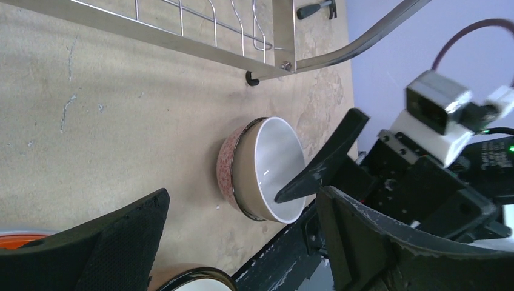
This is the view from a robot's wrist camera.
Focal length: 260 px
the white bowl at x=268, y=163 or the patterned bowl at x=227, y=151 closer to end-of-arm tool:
patterned bowl
